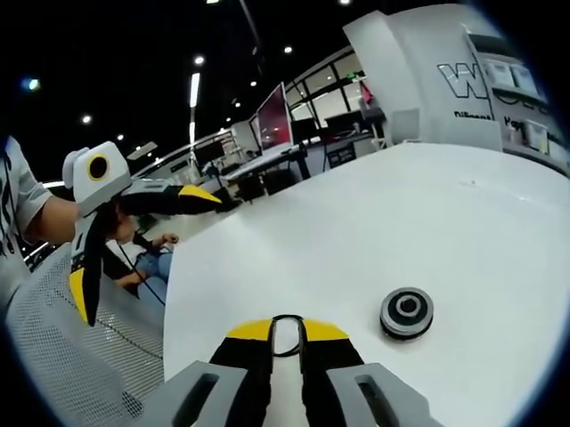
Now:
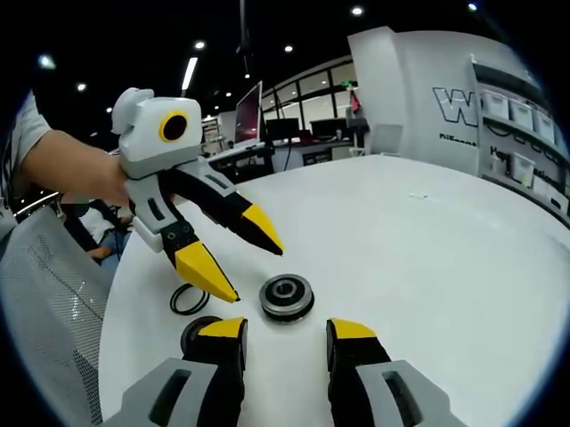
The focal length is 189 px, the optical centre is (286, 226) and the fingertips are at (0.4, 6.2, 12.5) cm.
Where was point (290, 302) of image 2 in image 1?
[415, 322]
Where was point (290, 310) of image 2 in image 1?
[418, 328]
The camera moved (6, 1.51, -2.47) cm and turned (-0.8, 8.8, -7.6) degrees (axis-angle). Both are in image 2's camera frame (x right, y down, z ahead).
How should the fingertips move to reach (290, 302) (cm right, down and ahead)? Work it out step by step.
In image 1: (415, 322)
Lens distortion: too large to triangulate
Depth by eye ≈ 13.2 cm
Right of the camera ≈ 0.3 cm
Down from the camera ≈ 5.6 cm
From the fingertips = (right, down, depth) - fingertips = (0.3, 5.6, 13.2) - (0.4, 6.2, 12.5) = (-0.1, -0.6, 0.7) cm
Is that point where the fingertips would close? maybe
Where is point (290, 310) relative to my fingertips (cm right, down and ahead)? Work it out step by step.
In image 1: (418, 328)
Lens distortion: too large to triangulate
Depth by eye ≈ 12.6 cm
Right of the camera ≈ 0.2 cm
Down from the camera ≈ 6.0 cm
From the fingertips = (right, down, depth) - fingertips = (0.2, 6.0, 12.6) - (0.4, 6.2, 12.5) = (-0.2, -0.2, 0.1) cm
Is that point where the fingertips would close? yes
